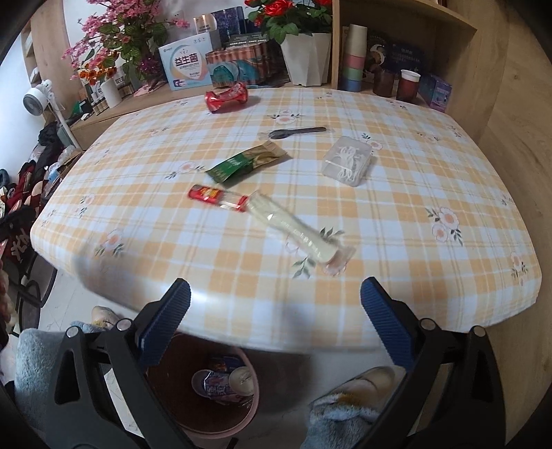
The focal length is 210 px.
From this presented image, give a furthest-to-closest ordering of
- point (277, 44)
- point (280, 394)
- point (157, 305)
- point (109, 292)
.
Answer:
1. point (277, 44)
2. point (280, 394)
3. point (109, 292)
4. point (157, 305)

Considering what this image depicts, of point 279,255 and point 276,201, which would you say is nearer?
point 279,255

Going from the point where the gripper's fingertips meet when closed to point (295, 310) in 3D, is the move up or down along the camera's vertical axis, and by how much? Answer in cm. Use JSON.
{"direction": "down", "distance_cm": 4.6}

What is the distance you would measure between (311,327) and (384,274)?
9.2 cm

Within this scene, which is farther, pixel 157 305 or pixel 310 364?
pixel 310 364

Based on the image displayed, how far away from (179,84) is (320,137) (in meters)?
0.783

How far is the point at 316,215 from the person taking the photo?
24.6 cm

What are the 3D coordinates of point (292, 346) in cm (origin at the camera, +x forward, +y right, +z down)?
(17.5, 1.5, 11.8)

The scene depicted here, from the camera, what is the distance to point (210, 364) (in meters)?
0.500

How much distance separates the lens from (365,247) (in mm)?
216

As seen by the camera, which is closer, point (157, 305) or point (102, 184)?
point (157, 305)

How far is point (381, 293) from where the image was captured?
3.49 inches

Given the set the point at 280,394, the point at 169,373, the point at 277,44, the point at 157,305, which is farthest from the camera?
the point at 277,44

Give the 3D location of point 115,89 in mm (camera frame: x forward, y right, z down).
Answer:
(845, -1007, -824)

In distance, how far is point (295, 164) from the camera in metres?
0.301

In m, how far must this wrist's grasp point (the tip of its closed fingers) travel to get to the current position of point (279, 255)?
0.089

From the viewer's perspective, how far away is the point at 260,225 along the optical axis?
0.243 metres

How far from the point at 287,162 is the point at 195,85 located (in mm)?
730

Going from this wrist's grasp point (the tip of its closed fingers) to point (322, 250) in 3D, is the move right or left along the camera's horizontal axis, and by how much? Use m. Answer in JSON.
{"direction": "right", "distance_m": 0.044}

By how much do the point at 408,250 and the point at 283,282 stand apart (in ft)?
0.478

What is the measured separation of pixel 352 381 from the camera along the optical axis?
447 millimetres

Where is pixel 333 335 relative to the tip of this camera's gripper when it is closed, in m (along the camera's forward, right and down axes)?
(0.043, 0.052, 0.069)

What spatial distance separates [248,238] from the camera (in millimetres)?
233

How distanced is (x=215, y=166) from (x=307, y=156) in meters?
0.140

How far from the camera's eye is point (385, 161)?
300 millimetres

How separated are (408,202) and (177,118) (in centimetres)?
53.3

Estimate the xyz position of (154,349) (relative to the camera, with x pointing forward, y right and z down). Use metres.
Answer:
(0.064, -0.049, 0.051)
